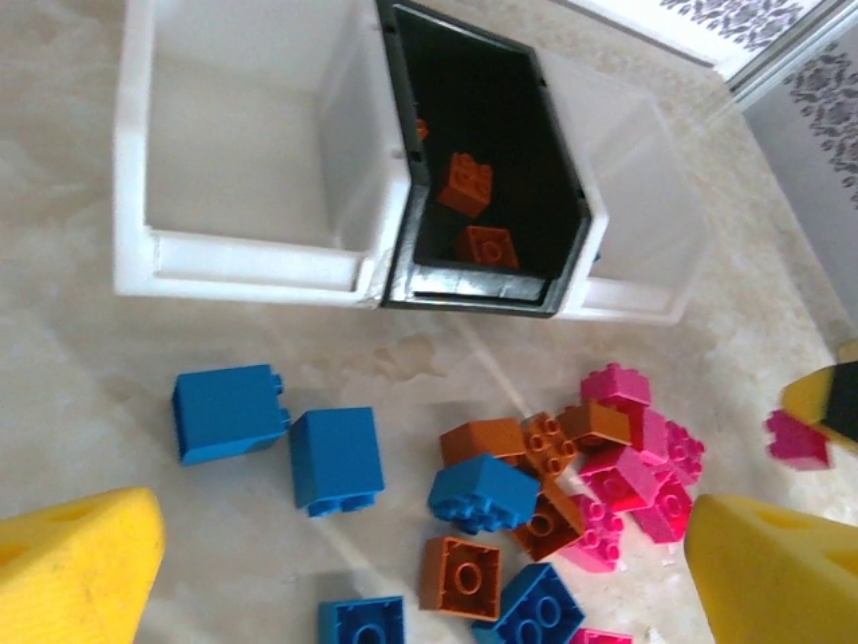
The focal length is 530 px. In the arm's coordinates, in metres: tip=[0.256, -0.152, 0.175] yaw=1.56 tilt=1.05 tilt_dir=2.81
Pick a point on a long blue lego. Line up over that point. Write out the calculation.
Long blue lego: pixel (362, 620)
Going straight down, the gripper lands at: (235, 576)
Error right in the picture ≈ 0.051 m
Error up in the picture ≈ -0.015 m
Picture right, in the arm's axes = (cos(yaw), sin(yaw)) = (cos(1.56), sin(1.56)) = (0.011, 1.000)
Picture up, in the arm's axes = (-sin(yaw), cos(yaw)) = (-1.000, 0.011)
Move = error right * picture right + error up * picture up = 0.051 * (0.011, 1.000) + (-0.015) * (-1.000, 0.011) = (0.016, 0.051) m
Goal = tip + move = (0.256, -0.152) + (0.016, 0.051) = (0.272, -0.101) m
Length of the move = sqrt(0.016^2 + 0.051^2) = 0.053 m
Lined up already (within 0.02 m)? 0.053 >= 0.02, so no
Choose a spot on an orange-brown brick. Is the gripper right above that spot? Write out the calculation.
Orange-brown brick: pixel (460, 573)
Going straight down, the gripper lands at: (235, 576)
Error right in the picture ≈ 0.101 m
Error up in the picture ≈ 0.004 m
Picture right, in the arm's axes = (cos(yaw), sin(yaw)) = (cos(1.56), sin(1.56)) = (0.011, 1.000)
Picture up, in the arm's axes = (-sin(yaw), cos(yaw)) = (-1.000, 0.011)
Move = error right * picture right + error up * picture up = 0.101 * (0.011, 1.000) + 0.004 * (-1.000, 0.011) = (-0.003, 0.101) m
Goal = tip + move = (0.256, -0.152) + (-0.003, 0.101) = (0.253, -0.051) m
Length of the move = sqrt((-0.003)^2 + 0.101^2) = 0.101 m
Lined up (within 0.02 m)? 0.101 >= 0.02, so no
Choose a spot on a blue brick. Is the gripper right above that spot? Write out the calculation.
Blue brick: pixel (480, 493)
Going straight down, the gripper lands at: (235, 576)
Error right in the picture ≈ 0.091 m
Error up in the picture ≈ 0.035 m
Picture right, in the arm's axes = (cos(yaw), sin(yaw)) = (cos(1.56), sin(1.56)) = (0.011, 1.000)
Picture up, in the arm's axes = (-sin(yaw), cos(yaw)) = (-1.000, 0.011)
Move = error right * picture right + error up * picture up = 0.091 * (0.011, 1.000) + 0.035 * (-1.000, 0.011) = (-0.034, 0.091) m
Goal = tip + move = (0.256, -0.152) + (-0.034, 0.091) = (0.222, -0.061) m
Length of the move = sqrt((-0.034)^2 + 0.091^2) = 0.097 m
Lined up (within 0.02 m)? 0.097 >= 0.02, so no
